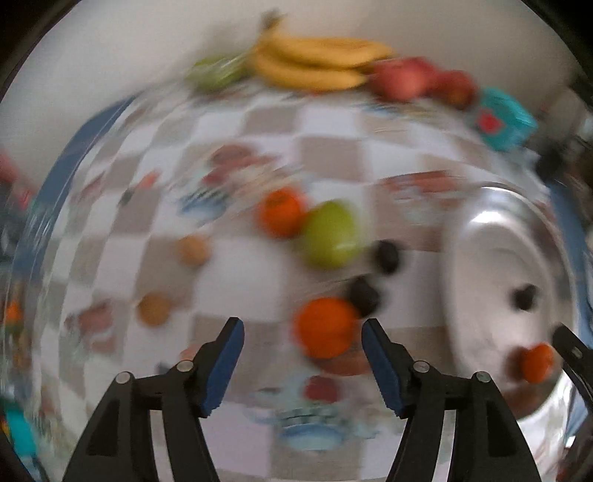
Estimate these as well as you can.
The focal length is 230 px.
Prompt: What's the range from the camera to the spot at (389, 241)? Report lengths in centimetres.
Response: 15.2 cm

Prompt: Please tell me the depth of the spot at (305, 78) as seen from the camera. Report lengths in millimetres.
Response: 233 mm

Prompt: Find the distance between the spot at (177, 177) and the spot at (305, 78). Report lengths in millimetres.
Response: 209 mm

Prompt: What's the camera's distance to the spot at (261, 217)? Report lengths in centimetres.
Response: 15.9 cm

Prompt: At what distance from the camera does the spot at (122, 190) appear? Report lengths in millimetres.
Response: 203 mm

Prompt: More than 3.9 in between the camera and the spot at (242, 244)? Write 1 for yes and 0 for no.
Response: 1

